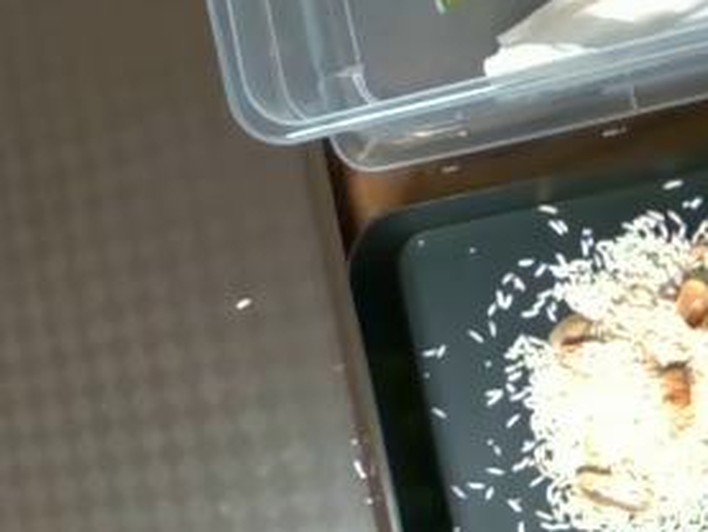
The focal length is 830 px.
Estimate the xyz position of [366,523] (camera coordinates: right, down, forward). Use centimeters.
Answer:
(0.5, 10.6, 36.0)

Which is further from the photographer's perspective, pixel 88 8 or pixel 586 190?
pixel 88 8

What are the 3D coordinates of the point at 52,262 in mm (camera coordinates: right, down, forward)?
(-148, -2, 400)

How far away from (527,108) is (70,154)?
0.217 metres

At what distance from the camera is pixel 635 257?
0.324 metres

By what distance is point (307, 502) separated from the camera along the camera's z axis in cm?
36.7

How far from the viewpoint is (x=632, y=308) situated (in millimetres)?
324

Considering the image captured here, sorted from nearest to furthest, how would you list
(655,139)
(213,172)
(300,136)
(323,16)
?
(300,136)
(655,139)
(323,16)
(213,172)

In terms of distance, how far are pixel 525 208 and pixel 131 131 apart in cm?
18.4

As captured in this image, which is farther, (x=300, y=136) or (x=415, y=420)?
(x=415, y=420)

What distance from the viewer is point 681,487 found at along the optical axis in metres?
0.322

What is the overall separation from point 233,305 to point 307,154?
0.076 meters

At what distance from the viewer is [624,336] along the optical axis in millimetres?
325

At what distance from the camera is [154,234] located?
1.255 feet

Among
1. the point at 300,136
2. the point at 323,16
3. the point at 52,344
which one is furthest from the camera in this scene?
the point at 52,344

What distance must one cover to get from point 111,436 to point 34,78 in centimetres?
17.9

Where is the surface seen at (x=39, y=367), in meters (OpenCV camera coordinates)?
(-0.155, 0.049, 0.405)

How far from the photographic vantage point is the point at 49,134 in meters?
0.396

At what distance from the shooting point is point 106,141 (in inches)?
15.25

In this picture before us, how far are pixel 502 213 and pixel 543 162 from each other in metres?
0.026

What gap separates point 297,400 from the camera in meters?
0.366

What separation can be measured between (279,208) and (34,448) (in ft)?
0.579

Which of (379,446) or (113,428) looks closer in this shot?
(379,446)
